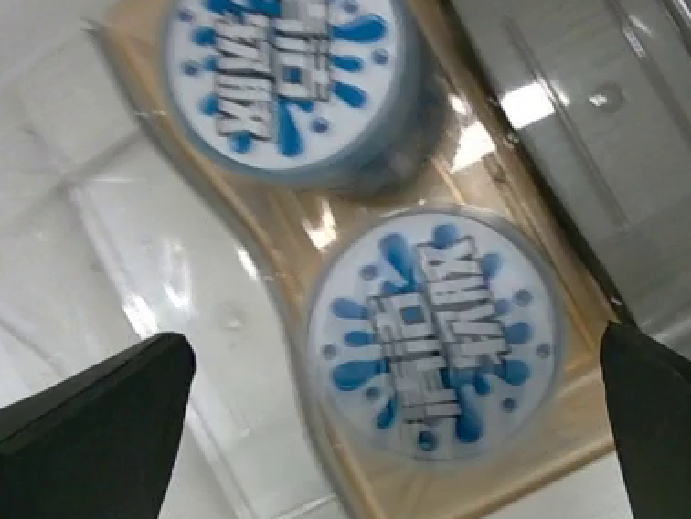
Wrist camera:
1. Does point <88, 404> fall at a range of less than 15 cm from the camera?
Yes
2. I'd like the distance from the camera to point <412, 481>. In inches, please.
About 7.2 in
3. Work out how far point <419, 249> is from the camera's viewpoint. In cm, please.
About 17.5 cm
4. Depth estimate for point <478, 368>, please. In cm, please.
About 17.2 cm
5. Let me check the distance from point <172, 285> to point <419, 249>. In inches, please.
About 4.9 in
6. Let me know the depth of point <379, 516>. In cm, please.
About 18.5 cm
